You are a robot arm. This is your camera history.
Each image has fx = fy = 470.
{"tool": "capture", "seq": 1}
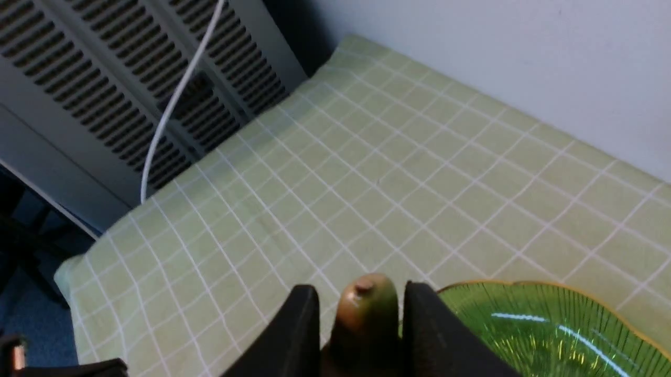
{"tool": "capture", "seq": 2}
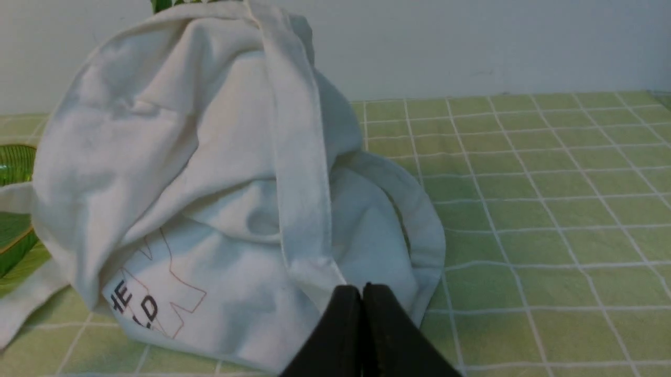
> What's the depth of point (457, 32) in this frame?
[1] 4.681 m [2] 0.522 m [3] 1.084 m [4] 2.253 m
[2]
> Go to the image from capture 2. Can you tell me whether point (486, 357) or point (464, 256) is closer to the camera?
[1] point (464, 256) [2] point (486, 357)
[2]
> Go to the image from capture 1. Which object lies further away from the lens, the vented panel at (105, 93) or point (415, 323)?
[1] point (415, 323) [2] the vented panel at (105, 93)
[2]
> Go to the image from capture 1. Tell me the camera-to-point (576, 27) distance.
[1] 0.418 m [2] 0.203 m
[1]
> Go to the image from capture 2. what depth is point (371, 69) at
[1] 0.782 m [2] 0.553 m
[2]
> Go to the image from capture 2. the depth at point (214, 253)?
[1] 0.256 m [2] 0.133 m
[1]
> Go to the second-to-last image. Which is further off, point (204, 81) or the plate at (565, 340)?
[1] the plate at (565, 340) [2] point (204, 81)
[2]
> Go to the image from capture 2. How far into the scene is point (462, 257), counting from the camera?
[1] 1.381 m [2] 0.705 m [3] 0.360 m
[3]
